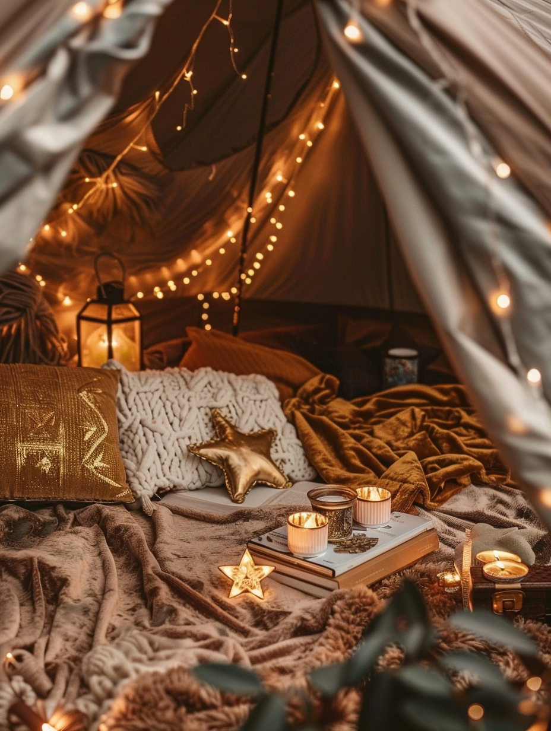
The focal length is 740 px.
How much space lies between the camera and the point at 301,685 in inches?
39.9

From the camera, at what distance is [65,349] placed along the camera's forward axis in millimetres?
2338

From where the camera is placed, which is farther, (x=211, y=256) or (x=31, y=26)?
(x=211, y=256)

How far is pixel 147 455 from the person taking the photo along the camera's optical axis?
1.85 m

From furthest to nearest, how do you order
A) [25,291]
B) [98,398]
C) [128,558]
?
[25,291]
[98,398]
[128,558]

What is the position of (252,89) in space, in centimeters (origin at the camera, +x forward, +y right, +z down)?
(218, -7, -82)

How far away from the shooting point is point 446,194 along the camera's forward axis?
3.02 feet

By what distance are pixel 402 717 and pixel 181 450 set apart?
1.20 meters

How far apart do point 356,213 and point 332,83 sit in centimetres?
59

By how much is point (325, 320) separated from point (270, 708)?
2.33 m

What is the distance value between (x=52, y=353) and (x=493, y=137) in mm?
1679

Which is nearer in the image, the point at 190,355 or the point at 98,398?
the point at 98,398

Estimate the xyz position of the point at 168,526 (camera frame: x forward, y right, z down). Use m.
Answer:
(1.65, -0.24, 0.36)

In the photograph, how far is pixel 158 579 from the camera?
1.38 meters

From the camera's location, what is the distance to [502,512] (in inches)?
71.7

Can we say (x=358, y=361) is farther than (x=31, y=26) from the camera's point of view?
Yes

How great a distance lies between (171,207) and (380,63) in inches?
59.5

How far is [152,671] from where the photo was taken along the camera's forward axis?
102 cm

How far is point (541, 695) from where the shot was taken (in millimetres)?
1032

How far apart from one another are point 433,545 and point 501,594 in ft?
1.14

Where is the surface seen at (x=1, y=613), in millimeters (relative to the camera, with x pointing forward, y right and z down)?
(1265, -471, 427)

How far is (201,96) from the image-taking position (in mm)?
2039

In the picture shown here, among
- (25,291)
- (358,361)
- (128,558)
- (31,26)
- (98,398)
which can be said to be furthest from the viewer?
(358,361)
